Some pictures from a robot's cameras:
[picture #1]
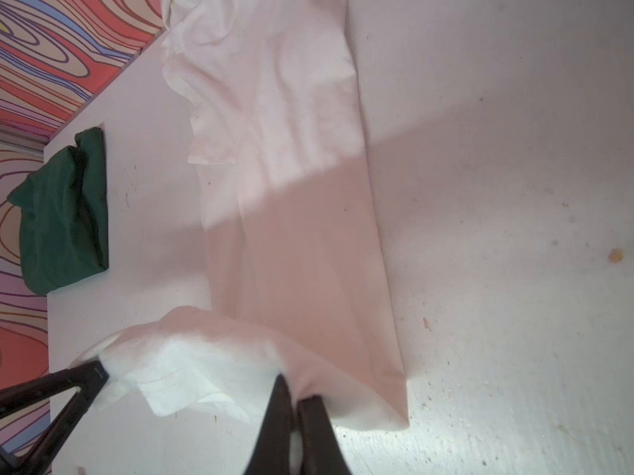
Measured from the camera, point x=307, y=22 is 26.3 cm away.
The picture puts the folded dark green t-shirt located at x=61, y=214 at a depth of 39.9 cm.
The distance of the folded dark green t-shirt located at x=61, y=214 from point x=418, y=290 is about 53.7 cm.
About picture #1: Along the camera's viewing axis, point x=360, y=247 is 23.0 cm out.
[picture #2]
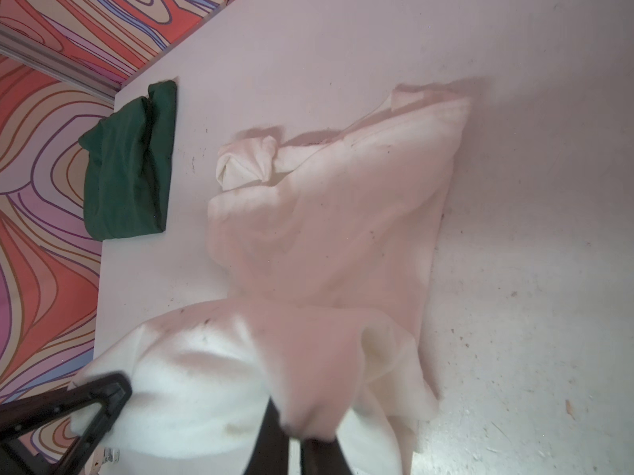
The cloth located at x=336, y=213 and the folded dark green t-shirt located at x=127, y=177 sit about 36.3 cm from each other.
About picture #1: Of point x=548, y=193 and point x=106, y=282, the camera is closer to point x=548, y=193.
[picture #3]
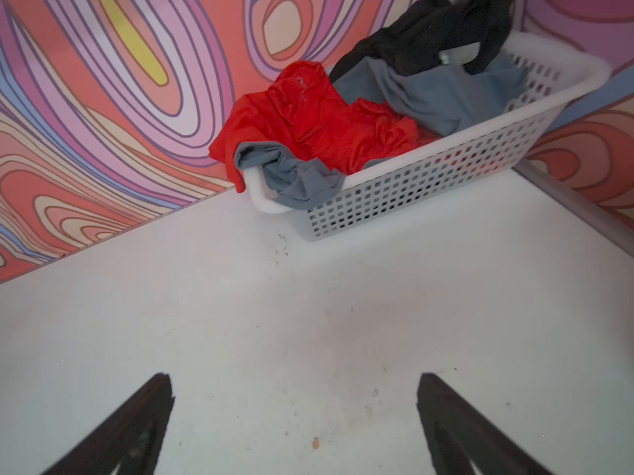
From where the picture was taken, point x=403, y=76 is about 32.0 cm away.
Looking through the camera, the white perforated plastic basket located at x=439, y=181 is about 31.8 cm away.
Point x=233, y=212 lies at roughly 43.1 cm from the camera.
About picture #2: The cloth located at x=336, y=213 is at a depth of 24.1 cm.
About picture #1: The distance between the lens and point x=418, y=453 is 20.6 cm.
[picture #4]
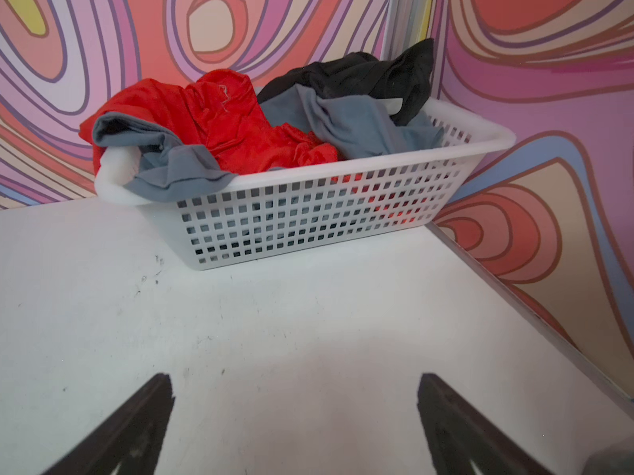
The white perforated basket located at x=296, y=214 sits 22.8 cm from the camera.
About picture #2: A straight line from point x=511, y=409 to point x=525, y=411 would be 0.6 cm long.
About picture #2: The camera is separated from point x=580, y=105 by 17.6 cm.
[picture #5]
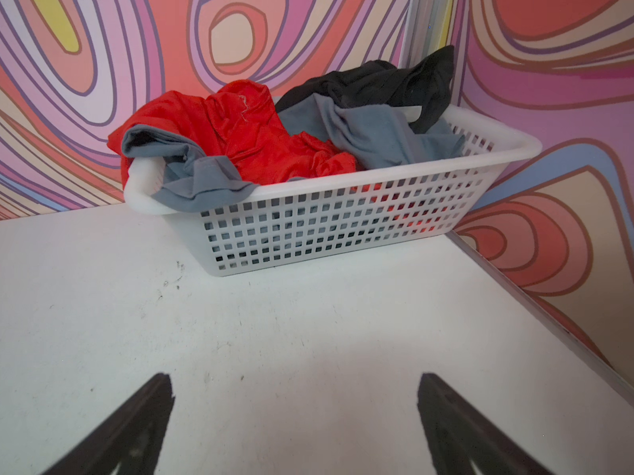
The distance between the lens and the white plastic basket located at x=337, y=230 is 24.9 cm.
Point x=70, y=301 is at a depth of 23.3 cm.
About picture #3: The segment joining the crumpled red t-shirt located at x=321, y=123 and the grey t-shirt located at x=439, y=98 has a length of 16.1 cm.
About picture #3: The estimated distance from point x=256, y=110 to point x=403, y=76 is 18.7 cm.
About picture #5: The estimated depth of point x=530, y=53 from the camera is 27.9 cm.
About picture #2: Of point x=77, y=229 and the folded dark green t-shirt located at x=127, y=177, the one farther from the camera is point x=77, y=229.
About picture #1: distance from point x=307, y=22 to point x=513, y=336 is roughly 30.3 cm
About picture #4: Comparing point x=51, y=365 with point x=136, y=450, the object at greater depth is point x=51, y=365.
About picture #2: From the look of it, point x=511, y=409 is 17.9 cm from the camera.
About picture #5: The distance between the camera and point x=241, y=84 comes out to 36.3 cm.
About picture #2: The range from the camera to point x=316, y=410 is 7.2 cm.
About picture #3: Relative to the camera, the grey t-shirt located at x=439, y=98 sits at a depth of 29.6 cm.
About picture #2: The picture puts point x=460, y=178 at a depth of 20.3 cm.
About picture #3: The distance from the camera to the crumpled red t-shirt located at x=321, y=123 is 39.6 cm.
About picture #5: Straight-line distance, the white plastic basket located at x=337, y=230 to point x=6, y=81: 43.2 cm.
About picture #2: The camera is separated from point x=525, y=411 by 17.6 cm.
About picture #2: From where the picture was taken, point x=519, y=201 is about 18.6 cm away.
